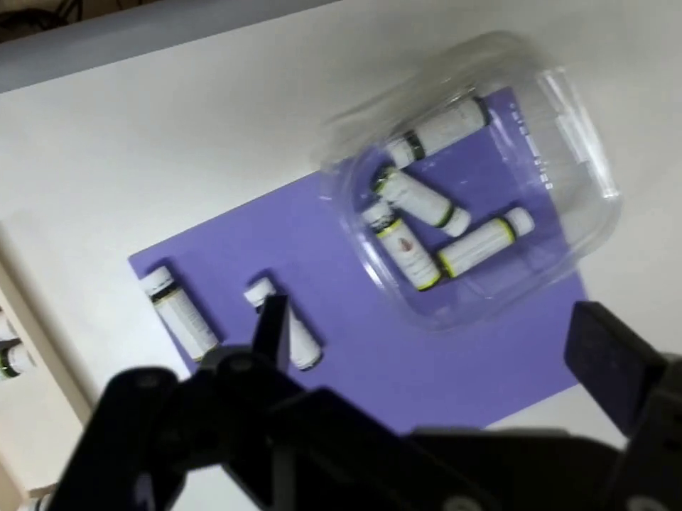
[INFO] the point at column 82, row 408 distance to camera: 40.4 centimetres
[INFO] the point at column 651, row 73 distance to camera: 42.2 centimetres
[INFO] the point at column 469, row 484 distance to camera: 7.3 centimetres
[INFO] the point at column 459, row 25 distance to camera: 39.8 centimetres
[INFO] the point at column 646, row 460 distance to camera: 8.0 centimetres
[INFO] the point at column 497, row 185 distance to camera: 42.1 centimetres
